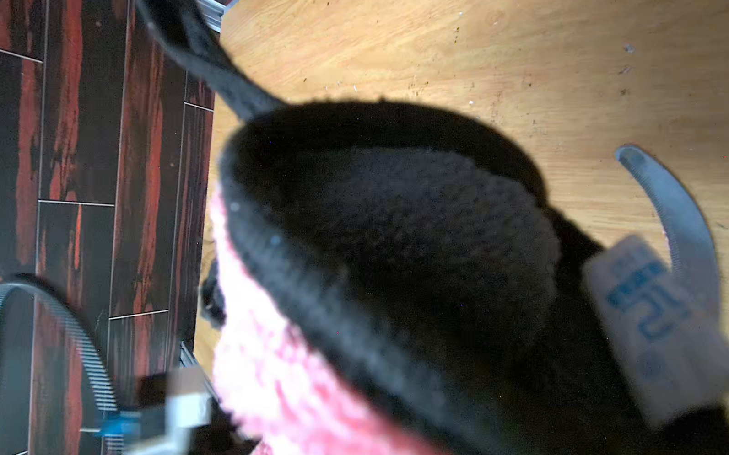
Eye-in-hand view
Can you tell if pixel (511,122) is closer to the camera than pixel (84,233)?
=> Yes
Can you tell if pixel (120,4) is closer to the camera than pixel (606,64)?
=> No
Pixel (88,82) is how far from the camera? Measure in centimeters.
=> 55.1
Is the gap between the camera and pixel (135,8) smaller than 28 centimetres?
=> No
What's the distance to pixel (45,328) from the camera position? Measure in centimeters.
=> 56.0
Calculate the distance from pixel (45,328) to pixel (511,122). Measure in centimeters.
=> 83.5
